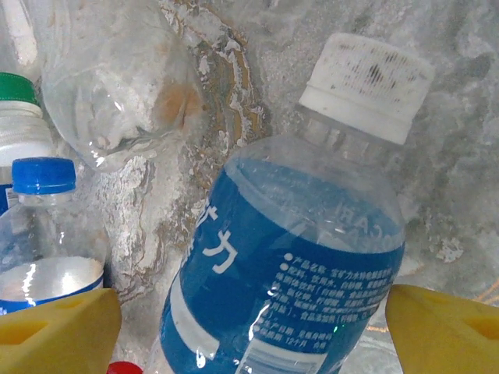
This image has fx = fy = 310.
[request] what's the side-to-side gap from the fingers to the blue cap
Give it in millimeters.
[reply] 116 left
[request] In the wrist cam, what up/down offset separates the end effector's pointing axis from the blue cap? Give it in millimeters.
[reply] 8 up
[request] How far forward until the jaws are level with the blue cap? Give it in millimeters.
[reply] 81
